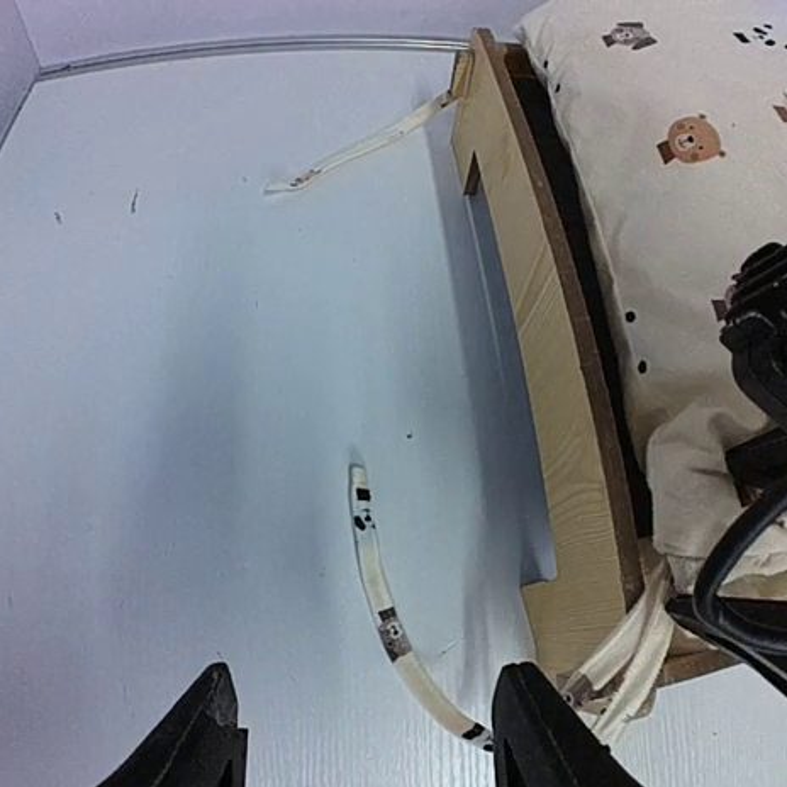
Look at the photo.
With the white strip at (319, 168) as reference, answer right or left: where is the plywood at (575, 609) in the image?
right

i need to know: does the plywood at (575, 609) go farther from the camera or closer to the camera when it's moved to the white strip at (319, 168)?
farther

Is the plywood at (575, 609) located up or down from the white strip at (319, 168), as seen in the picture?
down

